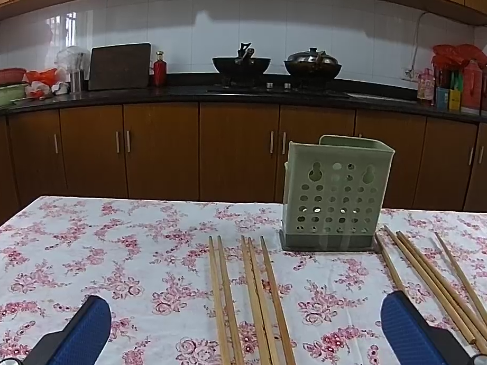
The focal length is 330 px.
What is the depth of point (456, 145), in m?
1.54
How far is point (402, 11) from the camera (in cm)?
177.0
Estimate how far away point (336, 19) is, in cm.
181.0
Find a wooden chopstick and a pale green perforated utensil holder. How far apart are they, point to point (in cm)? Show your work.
Wooden chopstick: at (266, 256), depth ≈ 40.2 cm
Pale green perforated utensil holder: at (337, 178), depth ≈ 38.5 cm
Difference in the image plane ≈ 12.9 cm
Depth difference = 40.2 − 38.5 = 1.7 cm
Straight-line distance = √(difference in the image plane² + depth difference²) = √(12.9² + 1.7²) = 13.0 cm
